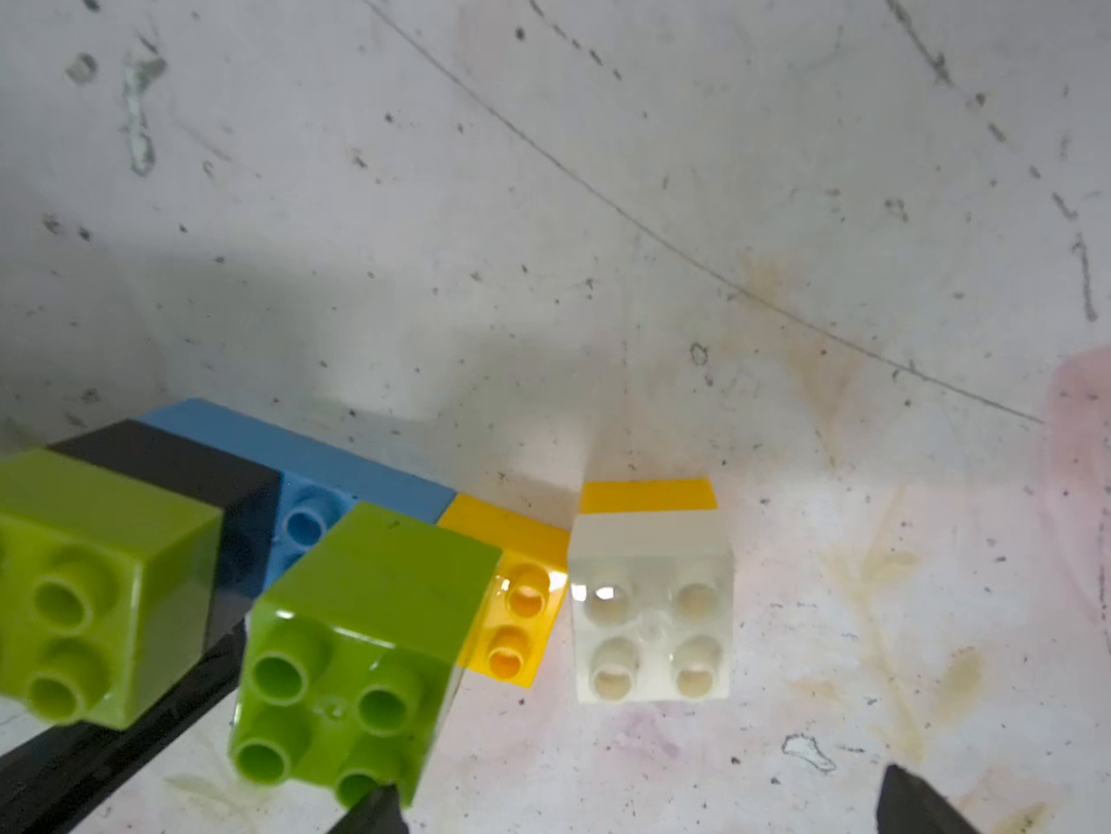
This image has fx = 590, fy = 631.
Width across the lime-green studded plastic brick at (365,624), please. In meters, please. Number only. 0.033
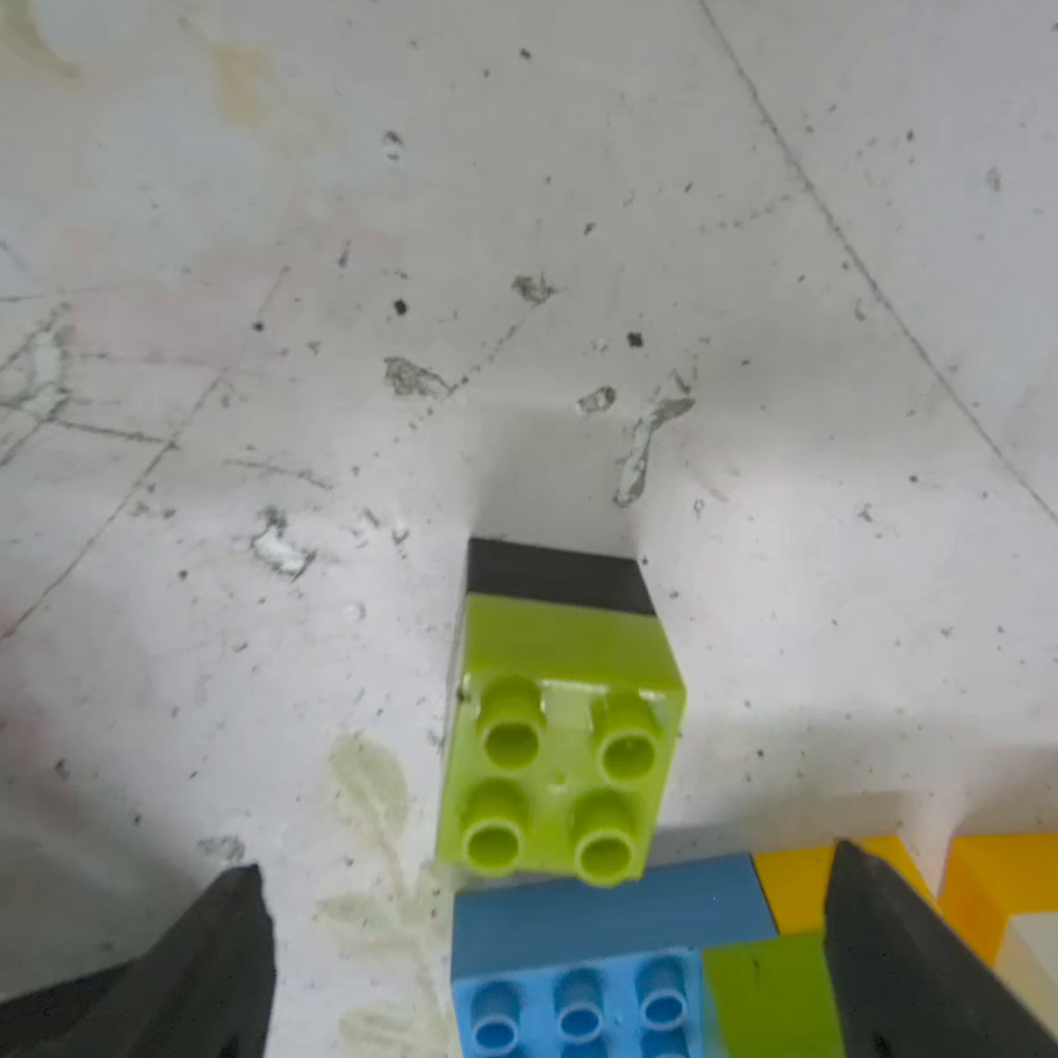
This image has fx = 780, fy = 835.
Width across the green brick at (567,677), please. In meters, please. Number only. 0.031
